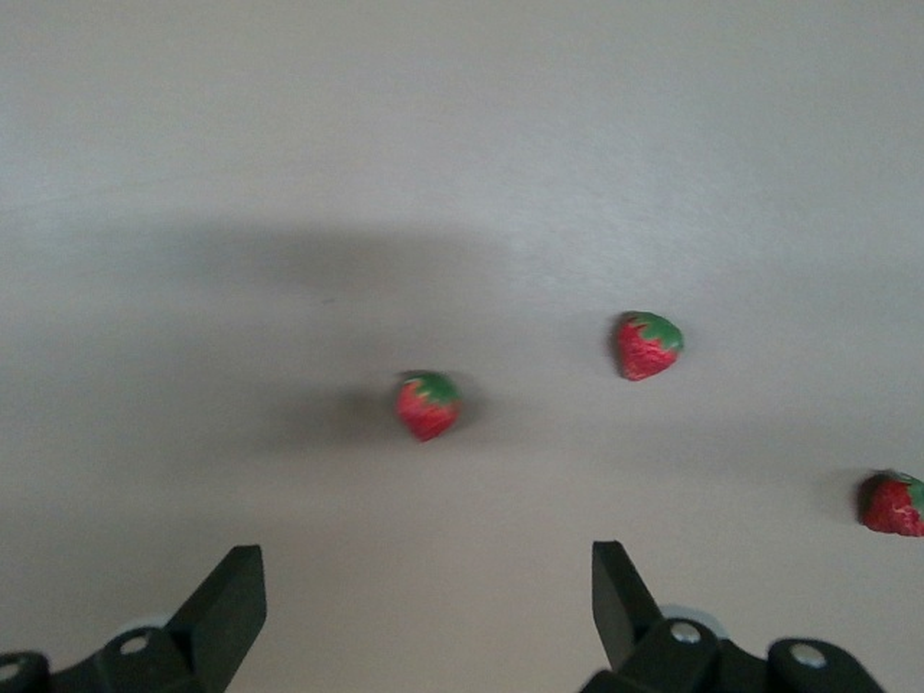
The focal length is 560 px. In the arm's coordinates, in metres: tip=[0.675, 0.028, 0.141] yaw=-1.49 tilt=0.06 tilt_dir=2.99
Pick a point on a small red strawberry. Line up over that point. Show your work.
Small red strawberry: at (428, 397)
Spot straight below the gripper: (445, 424)
Gap right in the picture ≈ -0.009 m
Gap up in the picture ≈ 0.014 m
Picture right, in the arm's axes = (cos(yaw), sin(yaw)) = (cos(-1.49), sin(-1.49)) = (0.081, -0.997)
Picture up, in the arm's axes = (-sin(yaw), cos(yaw)) = (0.997, 0.081)
Move = gap right × picture right + gap up × picture up = -0.009 × (0.081, -0.997) + 0.014 × (0.997, 0.081) = (0.013, 0.010) m
New position = tip + move = (0.675, 0.028) + (0.013, 0.010) = (0.688, 0.038) m
Length of the move = √(0.013² + 0.010²) = 0.016 m
Lined up before moving (within 0.02 m)? 0.016 < 0.02, so yes
